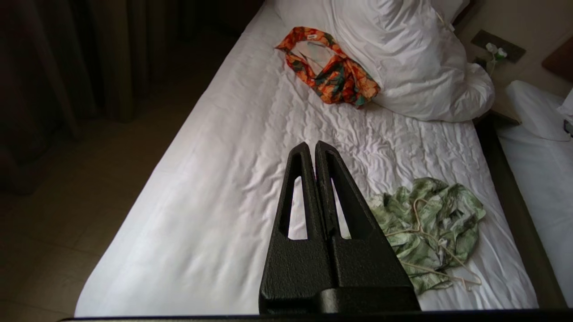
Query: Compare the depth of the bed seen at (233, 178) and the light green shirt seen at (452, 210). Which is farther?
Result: the light green shirt
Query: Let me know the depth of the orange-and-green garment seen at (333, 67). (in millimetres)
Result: 1102 millimetres
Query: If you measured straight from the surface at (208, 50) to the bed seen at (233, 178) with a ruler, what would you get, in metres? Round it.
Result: 1.60 metres
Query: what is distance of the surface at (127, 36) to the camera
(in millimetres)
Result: 1076 millimetres
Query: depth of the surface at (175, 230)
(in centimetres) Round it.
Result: 65 centimetres
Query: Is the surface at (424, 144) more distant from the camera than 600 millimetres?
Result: yes
